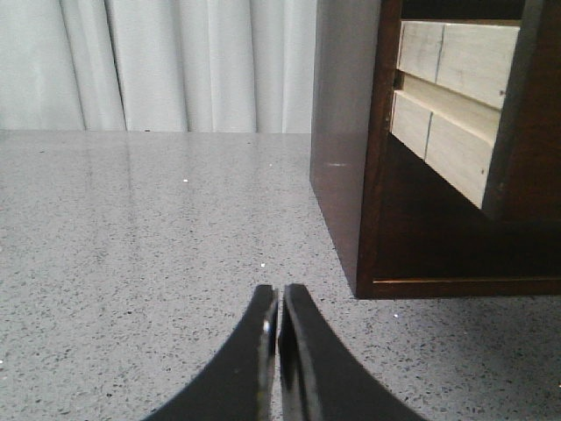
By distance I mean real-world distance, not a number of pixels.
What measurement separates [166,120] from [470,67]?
2.134 feet

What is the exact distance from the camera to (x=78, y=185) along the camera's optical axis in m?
0.50

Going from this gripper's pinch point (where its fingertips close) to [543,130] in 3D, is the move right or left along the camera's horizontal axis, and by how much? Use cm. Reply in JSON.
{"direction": "right", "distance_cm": 8.3}

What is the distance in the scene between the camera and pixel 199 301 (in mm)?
293

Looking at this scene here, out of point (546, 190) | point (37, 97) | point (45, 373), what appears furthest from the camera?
point (37, 97)

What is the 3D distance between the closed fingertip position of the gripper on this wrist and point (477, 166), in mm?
93

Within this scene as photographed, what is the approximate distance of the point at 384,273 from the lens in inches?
11.45

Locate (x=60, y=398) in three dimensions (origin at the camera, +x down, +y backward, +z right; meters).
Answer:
(0.102, -0.216, -0.109)

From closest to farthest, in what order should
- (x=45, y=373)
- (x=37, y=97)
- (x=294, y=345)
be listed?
(x=294, y=345) < (x=45, y=373) < (x=37, y=97)

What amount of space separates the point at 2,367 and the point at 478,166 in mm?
257

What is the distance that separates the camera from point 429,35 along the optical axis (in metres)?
0.20

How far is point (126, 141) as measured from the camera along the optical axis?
68.4cm

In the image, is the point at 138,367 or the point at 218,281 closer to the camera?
the point at 138,367

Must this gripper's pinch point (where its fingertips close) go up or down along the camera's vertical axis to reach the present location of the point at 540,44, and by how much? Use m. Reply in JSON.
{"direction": "up", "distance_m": 0.077}

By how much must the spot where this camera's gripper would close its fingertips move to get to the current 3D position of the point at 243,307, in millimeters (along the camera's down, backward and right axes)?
(42, -170, -25)

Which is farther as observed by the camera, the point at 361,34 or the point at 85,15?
the point at 85,15

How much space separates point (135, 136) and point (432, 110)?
0.60m

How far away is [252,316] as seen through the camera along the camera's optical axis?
0.09 meters

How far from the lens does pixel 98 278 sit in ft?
1.04

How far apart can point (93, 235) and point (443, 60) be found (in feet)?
1.05

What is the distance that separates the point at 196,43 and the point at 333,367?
705 mm

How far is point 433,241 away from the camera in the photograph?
284 mm

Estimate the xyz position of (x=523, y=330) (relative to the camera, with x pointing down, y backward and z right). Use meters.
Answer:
(0.084, -0.268, 0.149)

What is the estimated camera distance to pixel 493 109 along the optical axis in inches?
5.86

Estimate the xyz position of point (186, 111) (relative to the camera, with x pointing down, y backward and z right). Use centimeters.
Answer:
(-14.1, -75.3, -16.5)

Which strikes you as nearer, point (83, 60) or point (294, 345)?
point (294, 345)

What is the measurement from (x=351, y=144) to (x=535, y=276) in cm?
15.4
